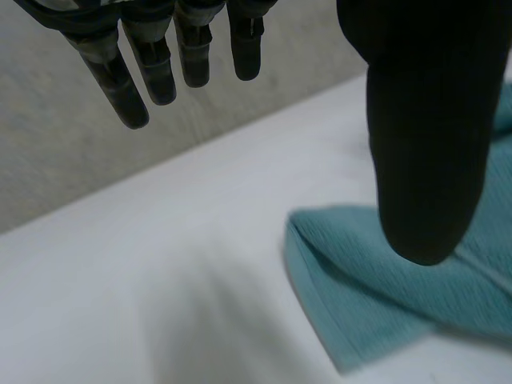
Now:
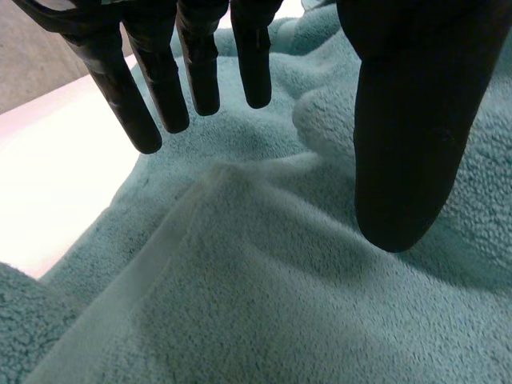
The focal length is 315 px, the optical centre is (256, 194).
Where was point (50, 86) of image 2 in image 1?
[179, 150]
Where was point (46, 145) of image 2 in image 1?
[182, 207]
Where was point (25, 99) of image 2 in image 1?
[159, 160]
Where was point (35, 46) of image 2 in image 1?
[175, 120]
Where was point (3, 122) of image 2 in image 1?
[145, 180]
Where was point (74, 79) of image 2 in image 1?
[197, 145]
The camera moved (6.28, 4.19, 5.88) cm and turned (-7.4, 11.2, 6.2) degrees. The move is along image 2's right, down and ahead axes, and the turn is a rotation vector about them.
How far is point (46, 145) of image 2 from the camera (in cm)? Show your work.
In image 1: (182, 207)
Lens distortion: small
With the camera's turn undone = (182, 207) rotated by (7.4, -11.2, -6.2) degrees = (113, 178)
Disparity in x = 113 - 46 = 67 px
Pixels from centre = 113 - 256 = -143 px
Depth = (focal length * move right - pixels from centre * move ahead) / disparity = (315 * 6.28 - (-143) * 5.88) / 67 = (1978.2 - (-840.84)) / 67 = 2819.04 / 67 = 42.1 cm
